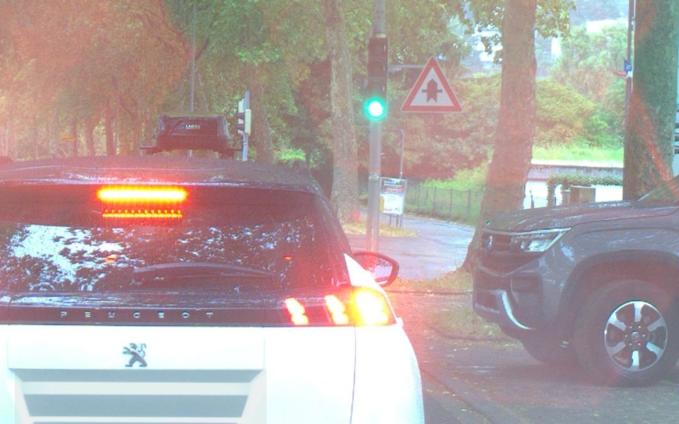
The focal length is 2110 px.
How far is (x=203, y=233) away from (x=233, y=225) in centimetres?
9

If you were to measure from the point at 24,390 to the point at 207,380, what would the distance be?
1.70 feet

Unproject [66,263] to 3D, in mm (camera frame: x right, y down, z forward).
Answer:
(-775, 143, 5955)

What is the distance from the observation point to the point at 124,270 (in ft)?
19.5

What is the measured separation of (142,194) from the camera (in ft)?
19.7

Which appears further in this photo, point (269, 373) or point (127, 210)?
point (127, 210)

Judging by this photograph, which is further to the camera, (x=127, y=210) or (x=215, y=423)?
(x=127, y=210)

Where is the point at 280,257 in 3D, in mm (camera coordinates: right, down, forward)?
(-169, 129, 6017)

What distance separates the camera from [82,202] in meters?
5.99

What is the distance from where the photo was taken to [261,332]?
5968 mm

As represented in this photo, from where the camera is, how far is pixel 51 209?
6.06 meters

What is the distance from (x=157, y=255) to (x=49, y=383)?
18.5 inches

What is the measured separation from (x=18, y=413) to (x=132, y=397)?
32cm

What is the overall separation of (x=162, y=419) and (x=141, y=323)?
0.90 ft

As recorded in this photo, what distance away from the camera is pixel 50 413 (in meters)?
5.95

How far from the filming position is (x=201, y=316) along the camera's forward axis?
19.6ft

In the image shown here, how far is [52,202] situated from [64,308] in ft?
1.00

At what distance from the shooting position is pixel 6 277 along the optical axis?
604 cm

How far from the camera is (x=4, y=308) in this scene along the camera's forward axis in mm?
6011

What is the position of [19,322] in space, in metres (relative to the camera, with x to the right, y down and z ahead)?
(-0.90, 0.31, 5.92)
